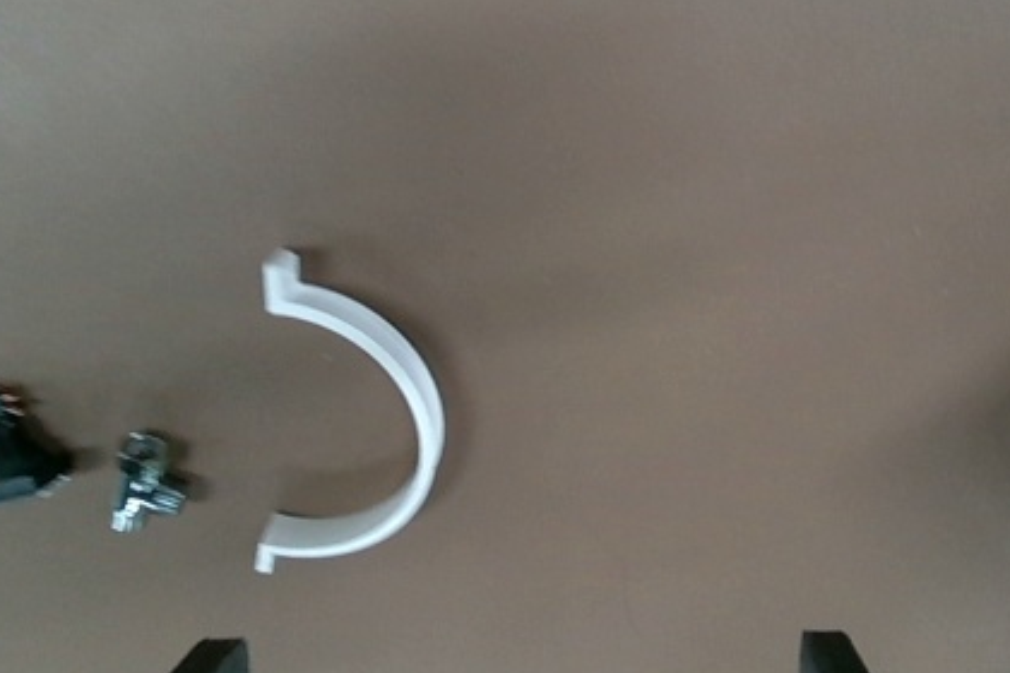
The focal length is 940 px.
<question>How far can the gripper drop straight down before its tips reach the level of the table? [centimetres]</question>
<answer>30.3 cm</answer>
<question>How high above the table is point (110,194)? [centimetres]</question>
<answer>0.0 cm</answer>
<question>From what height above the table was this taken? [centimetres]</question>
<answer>42.5 cm</answer>
